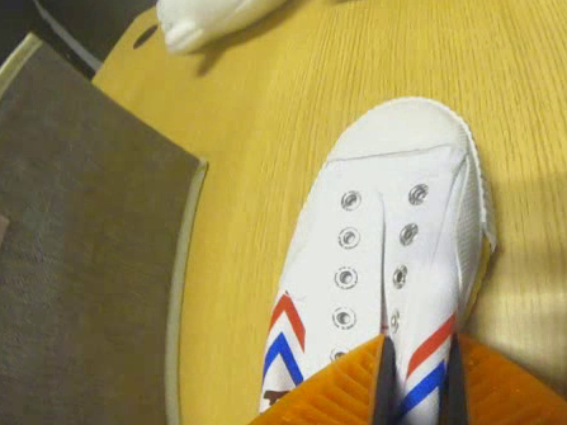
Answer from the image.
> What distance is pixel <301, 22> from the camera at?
35.3 centimeters.
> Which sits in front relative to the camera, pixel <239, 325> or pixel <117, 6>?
Pixel <239, 325>.
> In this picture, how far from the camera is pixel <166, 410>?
25.1 centimeters.
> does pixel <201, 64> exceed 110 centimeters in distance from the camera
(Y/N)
N.
